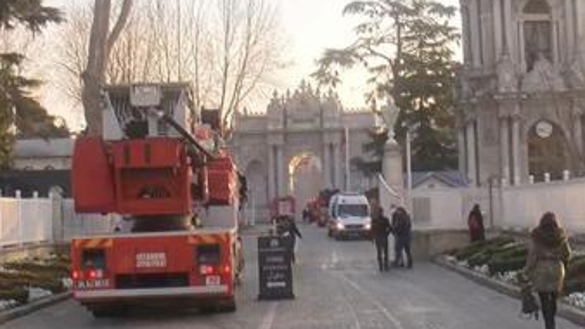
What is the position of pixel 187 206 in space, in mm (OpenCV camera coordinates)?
(-1713, 691, 18590)

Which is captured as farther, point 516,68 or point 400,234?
point 516,68

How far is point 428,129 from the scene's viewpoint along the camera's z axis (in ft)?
261

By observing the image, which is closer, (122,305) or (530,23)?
(122,305)

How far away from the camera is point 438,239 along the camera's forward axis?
129 feet

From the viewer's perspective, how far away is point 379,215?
30.9 metres

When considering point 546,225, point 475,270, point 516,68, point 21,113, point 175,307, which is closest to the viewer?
point 546,225

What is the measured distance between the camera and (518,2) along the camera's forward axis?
232ft

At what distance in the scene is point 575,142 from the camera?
193 feet

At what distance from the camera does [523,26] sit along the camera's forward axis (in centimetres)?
7127

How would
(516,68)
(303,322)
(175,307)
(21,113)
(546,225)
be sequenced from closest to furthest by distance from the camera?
(546,225)
(303,322)
(175,307)
(21,113)
(516,68)

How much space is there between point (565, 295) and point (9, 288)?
1028 cm

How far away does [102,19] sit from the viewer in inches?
1377

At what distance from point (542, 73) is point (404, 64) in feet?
44.3

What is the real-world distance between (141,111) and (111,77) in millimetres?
31985

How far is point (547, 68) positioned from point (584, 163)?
1936 cm

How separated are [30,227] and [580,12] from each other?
45.3 m

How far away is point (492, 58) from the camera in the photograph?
70742 mm

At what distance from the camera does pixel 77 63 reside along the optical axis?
52.2 metres

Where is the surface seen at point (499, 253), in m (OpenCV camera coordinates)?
(5.27, 2.27, 28.61)

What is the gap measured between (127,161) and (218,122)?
462 centimetres

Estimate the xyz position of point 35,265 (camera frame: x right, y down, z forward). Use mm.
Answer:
(-6481, 2546, 28825)

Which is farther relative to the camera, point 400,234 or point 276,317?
point 400,234
